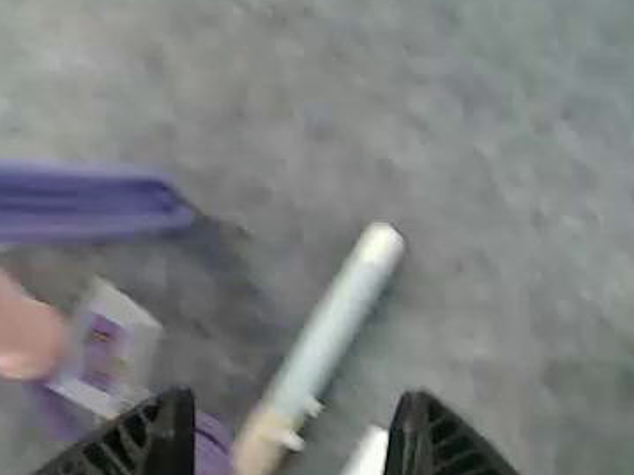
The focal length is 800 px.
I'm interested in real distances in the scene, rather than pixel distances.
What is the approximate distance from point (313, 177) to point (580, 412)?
0.113 m

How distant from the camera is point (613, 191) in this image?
0.253 m

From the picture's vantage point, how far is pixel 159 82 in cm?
31.3

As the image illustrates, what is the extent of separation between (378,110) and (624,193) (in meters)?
0.083

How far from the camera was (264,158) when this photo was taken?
288 mm

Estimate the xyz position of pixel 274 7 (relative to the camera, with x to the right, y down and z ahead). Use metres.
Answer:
(-0.017, -0.089, 0.313)

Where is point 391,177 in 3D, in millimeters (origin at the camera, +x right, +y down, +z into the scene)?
(25, -20, 273)

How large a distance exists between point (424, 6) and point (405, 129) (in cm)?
5.0

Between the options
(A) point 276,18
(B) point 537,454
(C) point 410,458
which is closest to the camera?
(C) point 410,458

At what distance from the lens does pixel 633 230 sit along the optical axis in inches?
9.75

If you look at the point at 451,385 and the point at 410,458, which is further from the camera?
the point at 451,385

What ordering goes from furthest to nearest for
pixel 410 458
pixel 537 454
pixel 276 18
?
1. pixel 276 18
2. pixel 537 454
3. pixel 410 458

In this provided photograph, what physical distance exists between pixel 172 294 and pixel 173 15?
0.393 ft

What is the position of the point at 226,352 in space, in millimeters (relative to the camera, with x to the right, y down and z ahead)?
(-30, 38, 264)

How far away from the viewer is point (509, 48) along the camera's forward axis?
0.280m

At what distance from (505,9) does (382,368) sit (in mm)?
132

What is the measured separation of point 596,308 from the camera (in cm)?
24.2

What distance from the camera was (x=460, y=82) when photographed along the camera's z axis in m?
0.280

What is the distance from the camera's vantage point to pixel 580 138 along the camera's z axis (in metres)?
0.262

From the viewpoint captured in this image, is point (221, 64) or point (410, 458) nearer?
point (410, 458)

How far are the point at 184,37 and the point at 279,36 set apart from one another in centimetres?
4.0

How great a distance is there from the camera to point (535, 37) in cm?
28.0

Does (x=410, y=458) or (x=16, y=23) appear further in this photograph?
(x=16, y=23)
